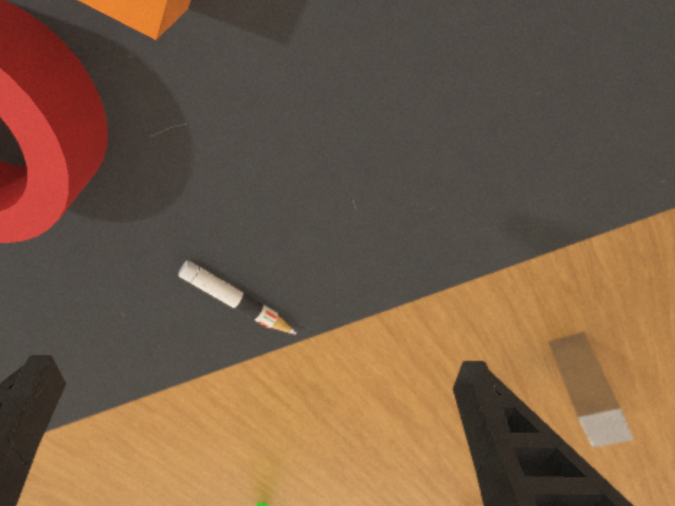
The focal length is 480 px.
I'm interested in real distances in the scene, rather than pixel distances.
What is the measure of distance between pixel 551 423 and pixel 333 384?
847mm

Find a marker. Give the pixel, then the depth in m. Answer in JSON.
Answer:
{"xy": [232, 296], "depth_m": 0.321}

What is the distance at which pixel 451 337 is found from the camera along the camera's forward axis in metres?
1.589

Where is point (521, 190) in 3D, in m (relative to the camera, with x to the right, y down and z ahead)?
(0.102, -0.035, 0.275)

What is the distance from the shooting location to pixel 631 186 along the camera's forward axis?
27.3cm

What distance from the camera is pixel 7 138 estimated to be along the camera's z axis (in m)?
0.259

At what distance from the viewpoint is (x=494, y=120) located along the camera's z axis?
249 millimetres

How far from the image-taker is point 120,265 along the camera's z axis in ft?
1.048

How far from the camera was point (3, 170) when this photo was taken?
26.4 cm

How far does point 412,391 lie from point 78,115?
171.9 centimetres

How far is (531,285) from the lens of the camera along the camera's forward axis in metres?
1.432

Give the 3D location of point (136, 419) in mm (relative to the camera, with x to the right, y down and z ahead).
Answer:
(-873, 721, 2000)

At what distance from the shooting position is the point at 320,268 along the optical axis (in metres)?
0.316

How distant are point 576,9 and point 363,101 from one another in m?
0.098
